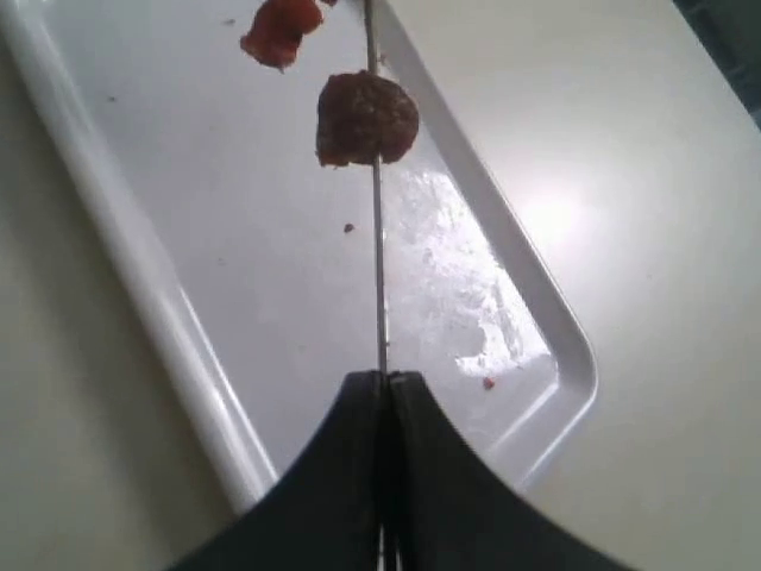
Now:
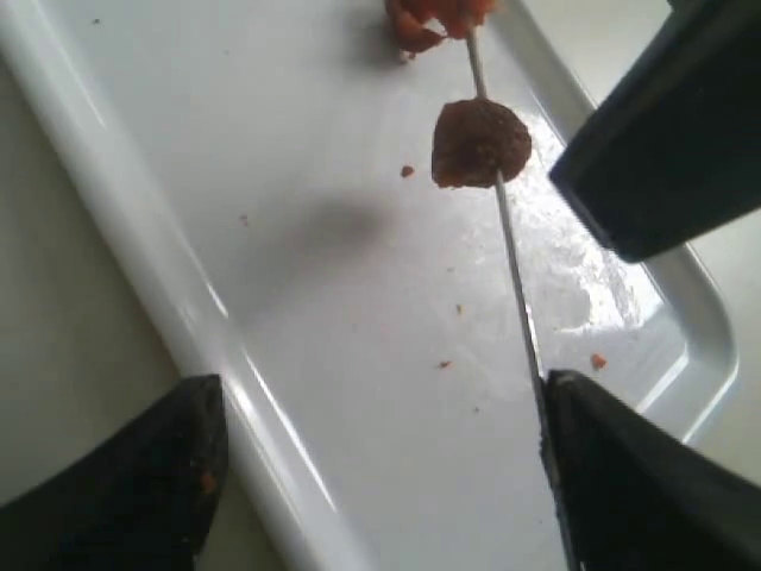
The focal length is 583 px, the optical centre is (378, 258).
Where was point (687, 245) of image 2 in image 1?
[561, 296]
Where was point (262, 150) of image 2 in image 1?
[238, 205]
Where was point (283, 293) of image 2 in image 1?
[251, 317]
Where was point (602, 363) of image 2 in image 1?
[491, 384]
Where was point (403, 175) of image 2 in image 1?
[346, 231]
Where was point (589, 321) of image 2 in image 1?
[482, 352]
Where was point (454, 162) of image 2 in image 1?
moved
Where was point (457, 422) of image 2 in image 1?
hidden
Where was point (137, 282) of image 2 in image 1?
[144, 303]
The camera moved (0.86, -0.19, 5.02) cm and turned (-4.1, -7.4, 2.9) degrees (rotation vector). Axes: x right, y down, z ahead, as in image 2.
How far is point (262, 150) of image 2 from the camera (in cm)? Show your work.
Same point in image 1: (238, 205)
Lens distortion: small
Without the rotation = (238, 205) rotated by (4.1, 7.4, -2.9) degrees = (311, 169)
Parallax in x = 311 - 262 = 49 px
Pixels from centre = 311 - 378 = -67 px
Depth = (focal length * move right - pixels from centre * move ahead) / parallax = (583 * 0.86 - (-67) * 5.02) / 49 = (501.38 - (-336.34)) / 49 = 837.72 / 49 = 17.1 cm
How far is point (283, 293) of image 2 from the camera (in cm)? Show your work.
Same point in image 1: (251, 317)
Lens distortion: small
Without the rotation = (251, 317) rotated by (4.1, 7.4, -2.9) degrees = (331, 279)
Parallax in x = 331 - 283 = 48 px
Pixels from centre = 331 - 378 = -47 px
Depth = (focal length * move right - pixels from centre * move ahead) / parallax = (583 * 0.86 - (-47) * 5.02) / 48 = (501.38 - (-235.94)) / 48 = 737.32 / 48 = 15.4 cm
